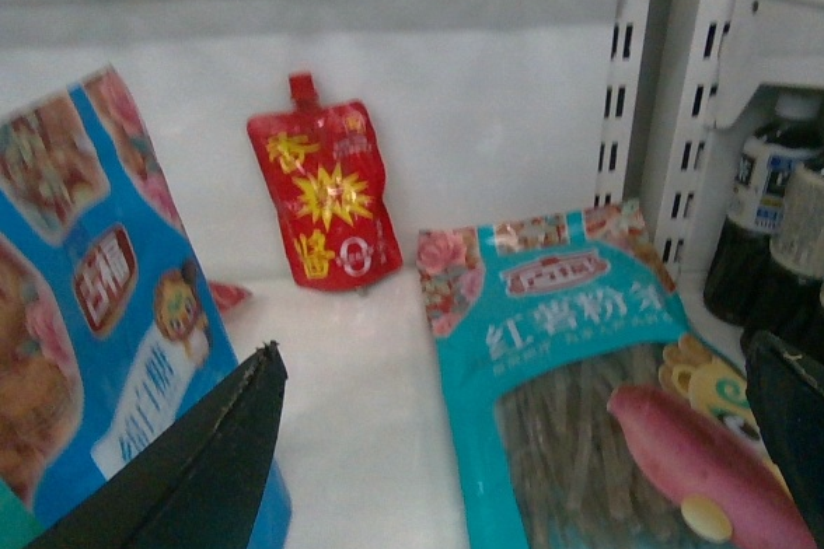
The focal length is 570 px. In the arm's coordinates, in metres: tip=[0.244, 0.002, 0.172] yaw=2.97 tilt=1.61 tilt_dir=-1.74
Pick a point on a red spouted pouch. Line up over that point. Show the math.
Red spouted pouch: pixel (324, 193)
Spot straight below the gripper: below the picture
Offset right in the picture ≈ -0.117 m
Offset up in the picture ≈ 0.336 m
Picture right, in the arm's axes = (cos(yaw), sin(yaw)) = (cos(2.97), sin(2.97)) = (-0.985, 0.171)
Picture up, in the arm's axes = (-sin(yaw), cos(yaw)) = (-0.171, -0.985)
Move = offset right · picture right + offset up · picture up = -0.117 · (-0.985, 0.171) + 0.336 · (-0.171, -0.985) = (0.058, -0.351) m
Target = tip + move = (0.244, 0.002) + (0.058, -0.351) = (0.302, -0.349) m
Distance to move = √(0.058² + (-0.351)²) = 0.356 m
Lined up already (within 0.02 m)? 0.356 ≥ 0.02, so no
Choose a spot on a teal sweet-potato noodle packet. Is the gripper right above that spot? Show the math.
Teal sweet-potato noodle packet: pixel (589, 383)
Spot straight below the gripper: below the picture
Offset right in the picture ≈ 0.063 m
Offset up in the picture ≈ 0.166 m
Picture right, in the arm's axes = (cos(yaw), sin(yaw)) = (cos(2.97), sin(2.97)) = (-0.985, 0.171)
Picture up, in the arm's axes = (-sin(yaw), cos(yaw)) = (-0.171, -0.985)
Move = offset right · picture right + offset up · picture up = 0.063 · (-0.985, 0.171) + 0.166 · (-0.171, -0.985) = (-0.090, -0.153) m
Target = tip + move = (0.244, 0.002) + (-0.090, -0.153) = (0.154, -0.151) m
Distance to move = √((-0.090)² + (-0.153)²) = 0.178 m
Lined up (within 0.02 m)? 0.178 ≥ 0.02, so no
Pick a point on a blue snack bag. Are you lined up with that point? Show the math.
Blue snack bag: pixel (97, 313)
Spot straight below the gripper: below the picture
Offset right in the picture ≈ -0.129 m
Offset up in the picture ≈ 0.074 m
Picture right, in the arm's axes = (cos(yaw), sin(yaw)) = (cos(2.97), sin(2.97)) = (-0.985, 0.171)
Picture up, in the arm's axes = (-sin(yaw), cos(yaw)) = (-0.171, -0.985)
Move = offset right · picture right + offset up · picture up = -0.129 · (-0.985, 0.171) + 0.074 · (-0.171, -0.985) = (0.114, -0.095) m
Target = tip + move = (0.244, 0.002) + (0.114, -0.095) = (0.358, -0.093) m
Distance to move = √(0.114² + (-0.095)²) = 0.148 m
Lined up (within 0.02 m)? 0.148 ≥ 0.02, so no
